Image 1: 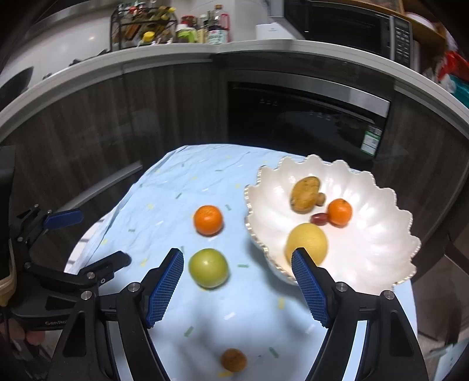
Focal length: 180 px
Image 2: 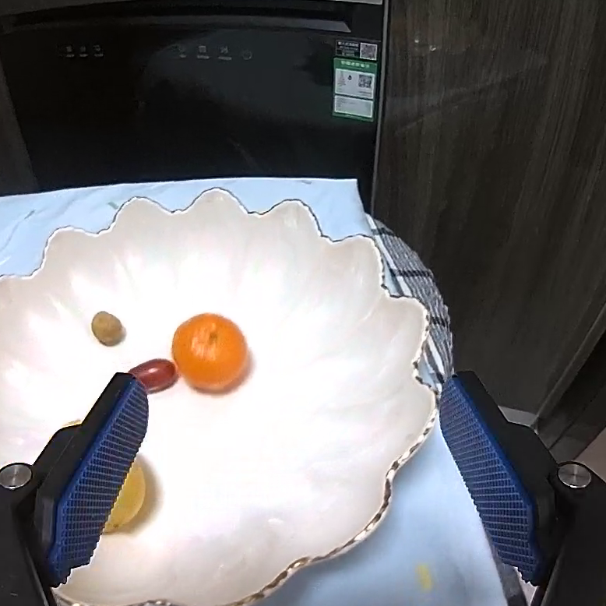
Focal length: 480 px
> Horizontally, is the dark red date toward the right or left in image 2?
left
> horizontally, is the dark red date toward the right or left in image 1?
right
